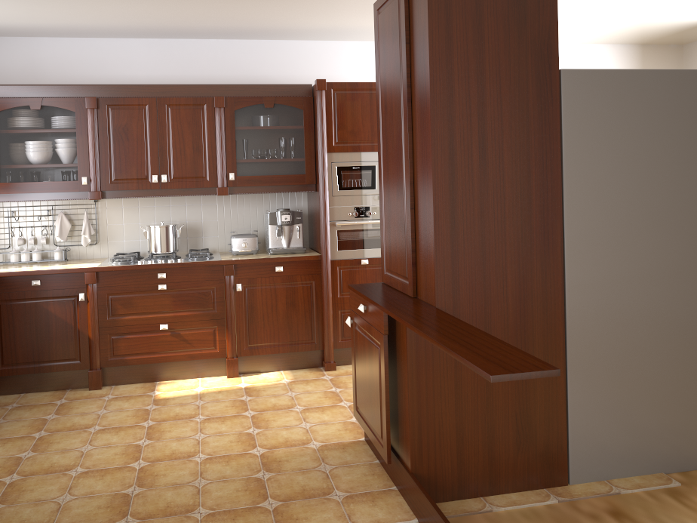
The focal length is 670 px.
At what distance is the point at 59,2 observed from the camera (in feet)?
12.6

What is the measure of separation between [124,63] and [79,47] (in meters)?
0.33

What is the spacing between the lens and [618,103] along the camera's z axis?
9.18ft

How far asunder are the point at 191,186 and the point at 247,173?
1.30 feet

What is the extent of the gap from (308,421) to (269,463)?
1.84ft

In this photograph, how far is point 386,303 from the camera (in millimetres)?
2812

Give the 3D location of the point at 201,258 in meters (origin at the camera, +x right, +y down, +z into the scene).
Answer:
(-1.02, -0.02, 4.62)

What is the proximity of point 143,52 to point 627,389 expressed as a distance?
395 cm

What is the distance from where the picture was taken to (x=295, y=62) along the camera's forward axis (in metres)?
5.11

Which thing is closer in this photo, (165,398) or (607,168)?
(607,168)

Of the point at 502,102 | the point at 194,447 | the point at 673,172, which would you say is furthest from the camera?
the point at 194,447

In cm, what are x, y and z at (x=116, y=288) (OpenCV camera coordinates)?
(-155, 18, 445)

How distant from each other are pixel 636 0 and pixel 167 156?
3296mm

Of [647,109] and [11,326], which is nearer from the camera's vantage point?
[647,109]

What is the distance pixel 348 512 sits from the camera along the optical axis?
2.74m

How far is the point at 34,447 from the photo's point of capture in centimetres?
349

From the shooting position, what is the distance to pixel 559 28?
5007mm

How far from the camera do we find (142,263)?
4466mm

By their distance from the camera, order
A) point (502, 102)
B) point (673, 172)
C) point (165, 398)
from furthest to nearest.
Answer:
point (165, 398)
point (673, 172)
point (502, 102)

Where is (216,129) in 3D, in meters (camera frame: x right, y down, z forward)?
(-0.92, -0.92, 4.58)

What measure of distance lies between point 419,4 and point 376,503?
2046 millimetres

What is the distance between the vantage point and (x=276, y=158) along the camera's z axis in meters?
4.71
